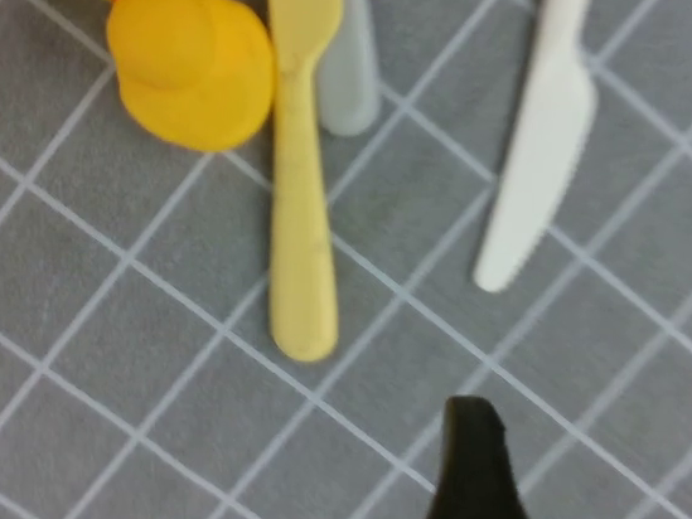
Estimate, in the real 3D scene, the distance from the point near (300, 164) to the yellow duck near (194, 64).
I get 4.6 centimetres.
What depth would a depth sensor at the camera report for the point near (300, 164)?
It's roughly 24.1 centimetres from the lens.
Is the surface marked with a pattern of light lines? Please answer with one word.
Yes
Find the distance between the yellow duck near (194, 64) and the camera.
Estimated at 21.3 centimetres.
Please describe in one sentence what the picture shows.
The picture shows a yellow rubber duck, a yellow utensil, a white knife and part of a pale grey object on a grey surface with light grid lines, with a dark gripper part at the bottom edge.
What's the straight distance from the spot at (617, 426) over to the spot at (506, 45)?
Around 13.7 centimetres, point to point.
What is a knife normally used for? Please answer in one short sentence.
A knife is normally used for cutting or spreading food.
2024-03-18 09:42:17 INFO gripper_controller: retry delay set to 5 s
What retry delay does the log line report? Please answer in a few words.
5 s
